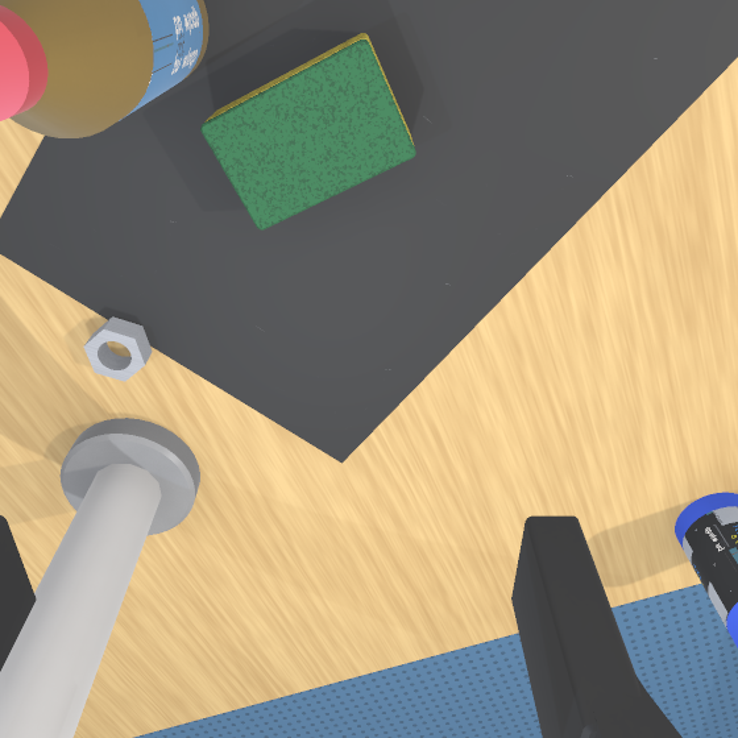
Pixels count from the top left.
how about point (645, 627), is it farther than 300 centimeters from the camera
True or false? False.
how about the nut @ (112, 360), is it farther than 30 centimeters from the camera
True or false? True.
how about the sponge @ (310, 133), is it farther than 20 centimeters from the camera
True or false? True.
